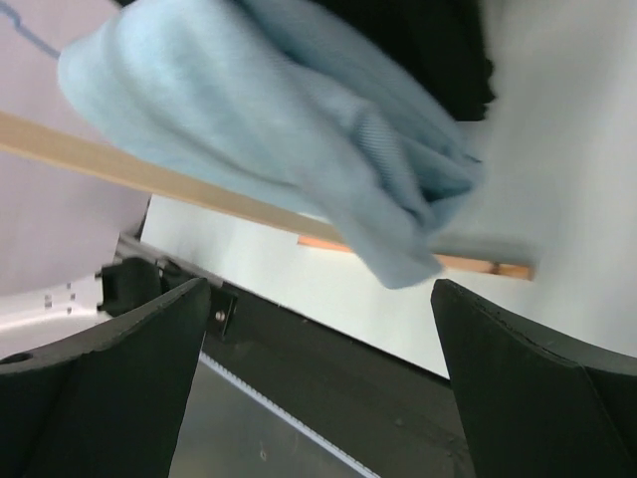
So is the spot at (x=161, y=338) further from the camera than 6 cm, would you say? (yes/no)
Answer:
yes
